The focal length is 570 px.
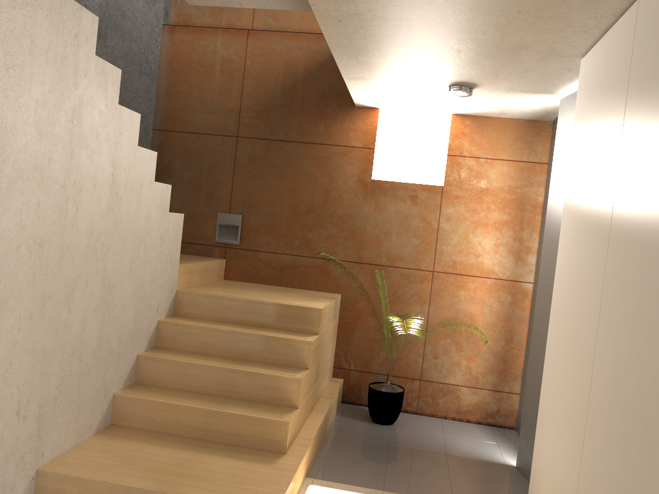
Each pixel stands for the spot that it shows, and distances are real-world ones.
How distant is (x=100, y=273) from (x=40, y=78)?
41.4 inches

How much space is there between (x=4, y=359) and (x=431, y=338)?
10.7 feet

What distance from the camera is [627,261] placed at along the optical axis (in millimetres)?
2060

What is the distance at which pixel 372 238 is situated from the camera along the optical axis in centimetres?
482

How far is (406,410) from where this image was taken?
480 cm

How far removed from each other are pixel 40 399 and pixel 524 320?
3550 mm

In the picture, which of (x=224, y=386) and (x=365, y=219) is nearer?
(x=224, y=386)

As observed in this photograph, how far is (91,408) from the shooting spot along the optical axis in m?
3.08

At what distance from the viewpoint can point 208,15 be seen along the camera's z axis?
5108 millimetres

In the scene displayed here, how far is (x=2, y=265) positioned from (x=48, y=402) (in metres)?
0.78

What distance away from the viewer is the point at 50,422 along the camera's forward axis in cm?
273

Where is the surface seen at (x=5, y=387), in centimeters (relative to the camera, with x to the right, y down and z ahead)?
(-136, 59, 239)

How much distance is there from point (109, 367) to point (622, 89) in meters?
2.92

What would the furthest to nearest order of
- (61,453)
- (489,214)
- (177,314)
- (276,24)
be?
1. (276,24)
2. (489,214)
3. (177,314)
4. (61,453)

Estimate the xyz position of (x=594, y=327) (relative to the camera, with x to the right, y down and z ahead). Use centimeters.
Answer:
(108, 33, 234)

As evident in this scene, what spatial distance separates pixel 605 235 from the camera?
233cm

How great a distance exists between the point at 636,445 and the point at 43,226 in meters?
2.45

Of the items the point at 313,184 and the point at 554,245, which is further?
the point at 313,184

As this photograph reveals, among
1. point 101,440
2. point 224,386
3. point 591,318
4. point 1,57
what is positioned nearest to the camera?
point 1,57

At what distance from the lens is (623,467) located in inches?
74.1

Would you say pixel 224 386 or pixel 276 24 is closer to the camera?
pixel 224 386

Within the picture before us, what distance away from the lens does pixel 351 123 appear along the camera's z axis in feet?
15.9

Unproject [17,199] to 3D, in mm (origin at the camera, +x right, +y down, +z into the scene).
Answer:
(-1278, -194, 2339)
